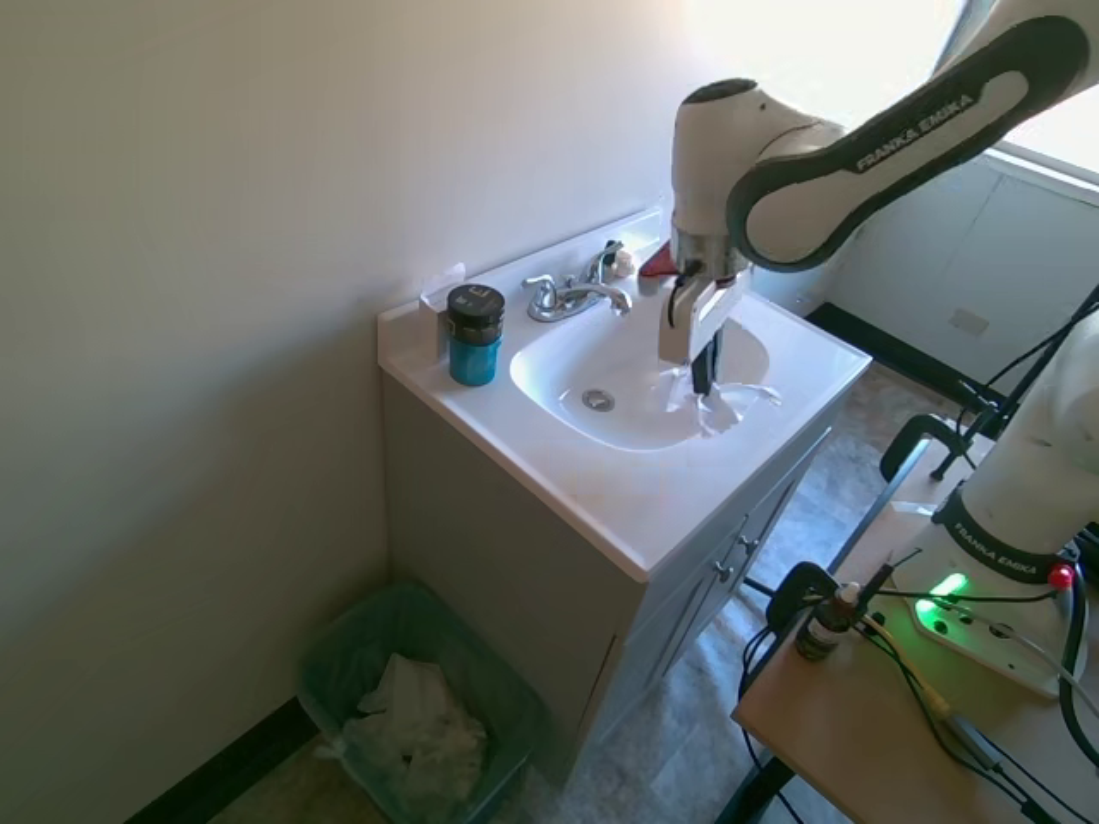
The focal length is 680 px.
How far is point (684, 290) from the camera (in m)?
0.693
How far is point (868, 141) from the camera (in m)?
0.512
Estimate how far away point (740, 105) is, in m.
0.611
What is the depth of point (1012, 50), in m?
0.459
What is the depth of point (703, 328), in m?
0.730
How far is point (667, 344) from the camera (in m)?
0.711
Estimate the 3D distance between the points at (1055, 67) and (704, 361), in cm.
41.4
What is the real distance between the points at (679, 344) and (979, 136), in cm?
30.4
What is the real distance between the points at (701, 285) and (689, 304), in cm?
3.5
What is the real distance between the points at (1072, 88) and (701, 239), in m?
0.302
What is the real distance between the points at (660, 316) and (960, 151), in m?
0.291
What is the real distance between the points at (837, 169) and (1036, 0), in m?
0.154
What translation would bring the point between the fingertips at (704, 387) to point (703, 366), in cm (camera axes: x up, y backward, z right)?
2.3, 3.8, -1.1
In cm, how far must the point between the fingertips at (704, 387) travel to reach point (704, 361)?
5.5
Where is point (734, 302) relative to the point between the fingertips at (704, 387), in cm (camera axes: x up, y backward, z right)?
9.6, 5.4, 2.2
